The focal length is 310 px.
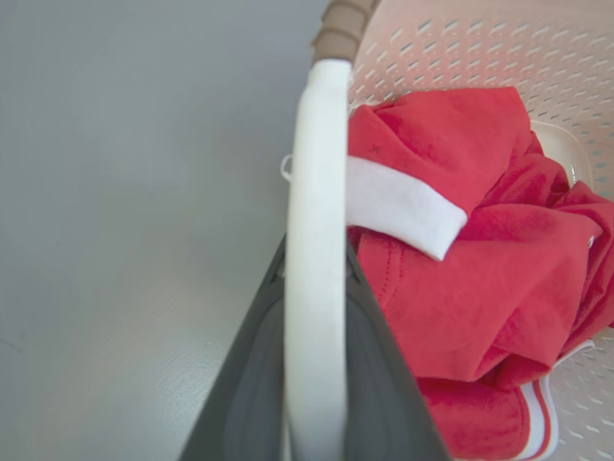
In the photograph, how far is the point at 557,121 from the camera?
22.3 cm

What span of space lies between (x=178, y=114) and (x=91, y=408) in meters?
0.207

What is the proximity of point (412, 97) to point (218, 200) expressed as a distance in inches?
5.30

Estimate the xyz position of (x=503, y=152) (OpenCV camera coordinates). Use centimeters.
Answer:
(9.9, -3.9, 15.4)

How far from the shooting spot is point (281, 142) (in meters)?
0.217

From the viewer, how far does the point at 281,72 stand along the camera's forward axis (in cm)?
21.2

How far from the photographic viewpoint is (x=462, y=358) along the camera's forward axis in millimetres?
115

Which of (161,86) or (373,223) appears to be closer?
(373,223)

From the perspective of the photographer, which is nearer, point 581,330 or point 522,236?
point 522,236

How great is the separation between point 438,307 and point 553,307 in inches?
2.18

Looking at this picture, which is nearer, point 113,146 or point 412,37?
point 412,37

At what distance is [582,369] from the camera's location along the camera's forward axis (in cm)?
20.0

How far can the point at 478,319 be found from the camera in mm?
113

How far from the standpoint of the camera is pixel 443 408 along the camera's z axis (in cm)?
13.6

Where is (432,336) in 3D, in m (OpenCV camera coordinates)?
(0.047, 0.040, 0.119)

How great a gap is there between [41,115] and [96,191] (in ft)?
0.189

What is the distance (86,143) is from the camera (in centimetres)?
19.3

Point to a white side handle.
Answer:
(314, 161)
